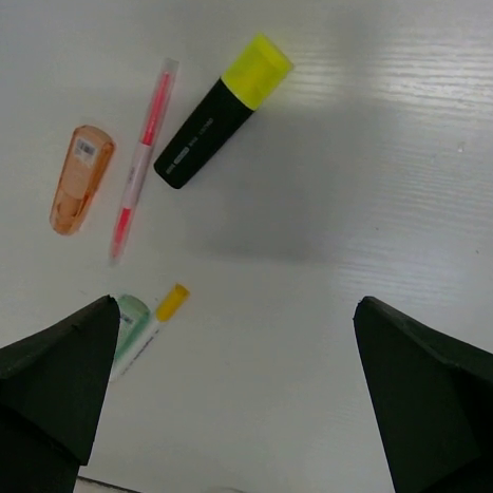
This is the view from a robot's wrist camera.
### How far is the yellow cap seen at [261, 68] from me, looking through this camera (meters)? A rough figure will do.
Close to 0.23 meters.

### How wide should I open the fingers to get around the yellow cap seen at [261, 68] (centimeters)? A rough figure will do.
Somewhere near 3 centimeters.

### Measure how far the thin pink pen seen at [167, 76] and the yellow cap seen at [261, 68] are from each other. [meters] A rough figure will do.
Straight line: 0.06 meters.

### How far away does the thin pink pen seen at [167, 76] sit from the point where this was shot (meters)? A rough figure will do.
It's about 0.25 meters away.

